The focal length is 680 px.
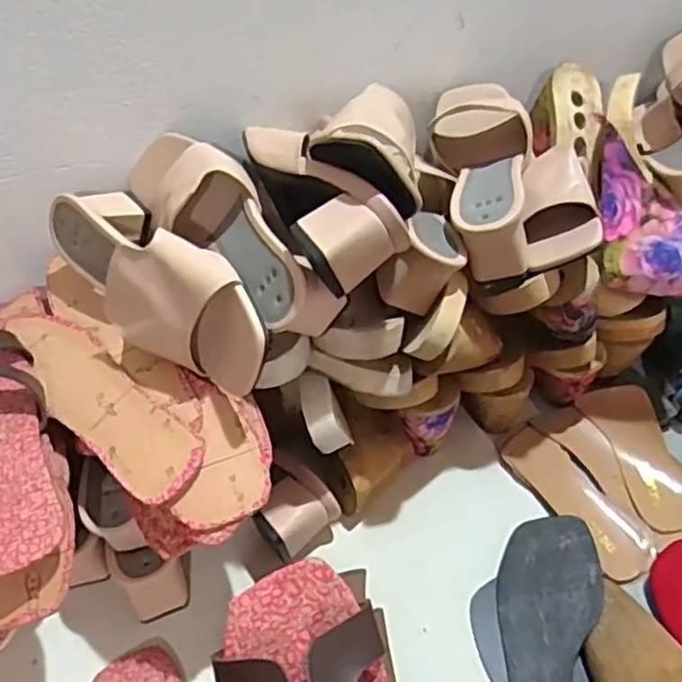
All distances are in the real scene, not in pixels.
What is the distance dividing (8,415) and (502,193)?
414 mm

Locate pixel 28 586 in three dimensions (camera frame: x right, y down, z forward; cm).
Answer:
(-20.5, 16.1, 44.4)

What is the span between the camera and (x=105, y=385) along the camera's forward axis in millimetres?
515

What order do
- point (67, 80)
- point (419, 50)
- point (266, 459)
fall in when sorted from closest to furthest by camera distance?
point (266, 459) < point (67, 80) < point (419, 50)

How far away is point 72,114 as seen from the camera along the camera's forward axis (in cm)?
56.2

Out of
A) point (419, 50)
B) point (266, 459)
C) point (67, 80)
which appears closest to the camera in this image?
point (266, 459)

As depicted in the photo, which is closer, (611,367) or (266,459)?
(266,459)

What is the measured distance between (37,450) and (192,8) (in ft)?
1.192

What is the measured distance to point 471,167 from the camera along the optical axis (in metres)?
0.615

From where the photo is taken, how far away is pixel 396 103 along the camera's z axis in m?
0.529

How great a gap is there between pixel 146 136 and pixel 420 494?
419 millimetres

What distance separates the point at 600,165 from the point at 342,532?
0.434 meters

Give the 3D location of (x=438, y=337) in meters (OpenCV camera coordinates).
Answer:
(0.075, -0.002, 0.517)

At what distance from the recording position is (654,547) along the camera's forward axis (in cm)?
60.8

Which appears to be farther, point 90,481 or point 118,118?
point 118,118

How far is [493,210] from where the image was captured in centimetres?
52.7

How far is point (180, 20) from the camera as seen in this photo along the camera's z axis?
54.7cm

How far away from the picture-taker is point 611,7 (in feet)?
2.315

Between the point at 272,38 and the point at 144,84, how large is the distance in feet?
0.379

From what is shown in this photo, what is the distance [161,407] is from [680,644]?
0.447 metres

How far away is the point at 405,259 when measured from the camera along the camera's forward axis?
1.704 ft

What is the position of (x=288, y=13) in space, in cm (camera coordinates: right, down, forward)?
(-4.5, -27.7, 57.2)

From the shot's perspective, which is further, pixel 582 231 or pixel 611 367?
pixel 611 367
